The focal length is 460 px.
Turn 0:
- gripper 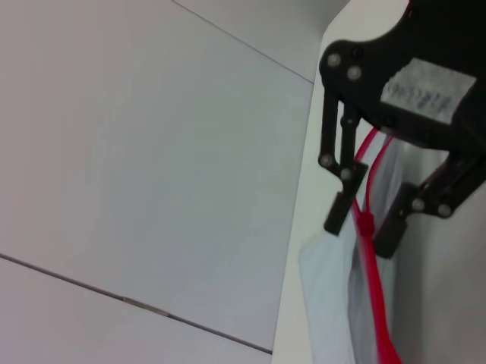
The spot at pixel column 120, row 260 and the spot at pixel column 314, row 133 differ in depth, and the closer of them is the spot at pixel column 120, row 260.
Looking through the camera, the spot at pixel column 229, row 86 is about 570 millimetres away.
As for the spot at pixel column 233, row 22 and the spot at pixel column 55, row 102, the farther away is the spot at pixel column 233, row 22.
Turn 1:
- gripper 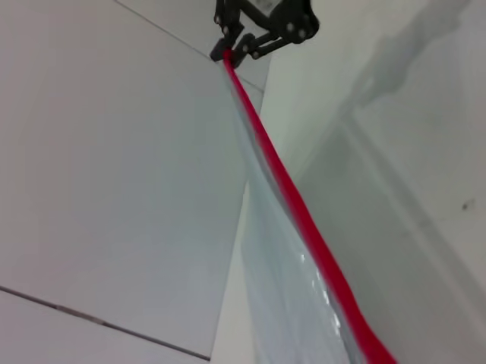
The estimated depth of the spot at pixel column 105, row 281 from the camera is 440 millimetres.
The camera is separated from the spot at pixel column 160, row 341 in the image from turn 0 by 419 millimetres.
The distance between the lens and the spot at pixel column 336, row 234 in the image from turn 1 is 369 millimetres.
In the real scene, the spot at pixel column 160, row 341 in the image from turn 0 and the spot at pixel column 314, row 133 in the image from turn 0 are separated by 316 millimetres, point to point.
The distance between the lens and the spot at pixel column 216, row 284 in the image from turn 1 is 503 millimetres.
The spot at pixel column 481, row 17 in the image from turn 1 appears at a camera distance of 331 millimetres.
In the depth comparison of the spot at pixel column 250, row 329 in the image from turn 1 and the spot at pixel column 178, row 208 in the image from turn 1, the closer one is the spot at pixel column 250, row 329 in the image from turn 1.
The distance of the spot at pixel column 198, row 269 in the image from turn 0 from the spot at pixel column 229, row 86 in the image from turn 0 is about 234 millimetres.
